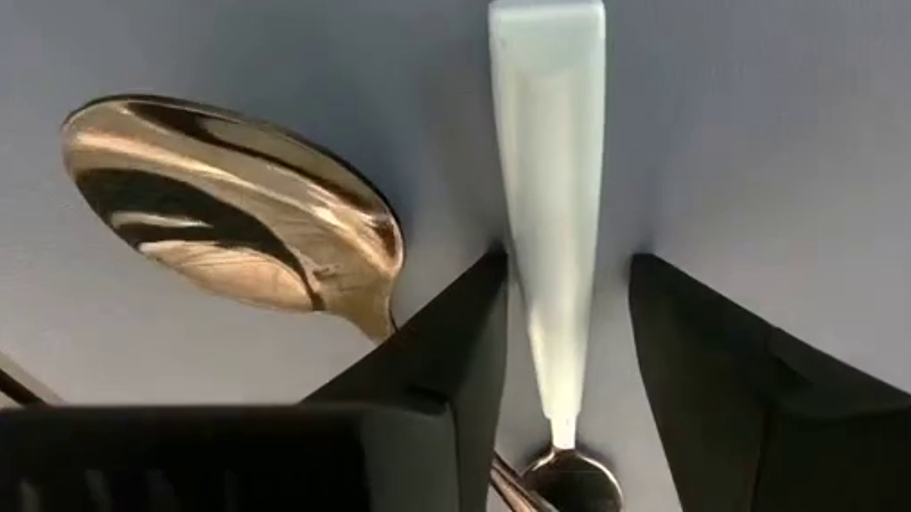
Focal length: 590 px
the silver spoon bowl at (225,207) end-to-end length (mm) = 51
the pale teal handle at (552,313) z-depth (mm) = 104
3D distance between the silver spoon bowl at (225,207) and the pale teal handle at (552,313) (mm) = 56
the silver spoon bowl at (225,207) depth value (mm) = 89
